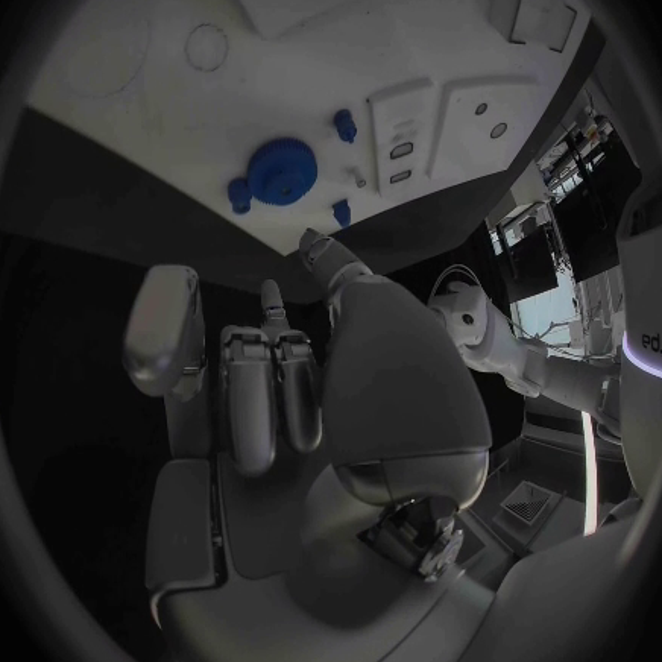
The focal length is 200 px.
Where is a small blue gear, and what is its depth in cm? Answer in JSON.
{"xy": [281, 170], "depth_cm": 14.6}
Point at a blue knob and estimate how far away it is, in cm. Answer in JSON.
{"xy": [345, 125], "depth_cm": 12.4}
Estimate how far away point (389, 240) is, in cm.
38.8
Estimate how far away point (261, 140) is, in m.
0.130
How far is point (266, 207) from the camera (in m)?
0.202
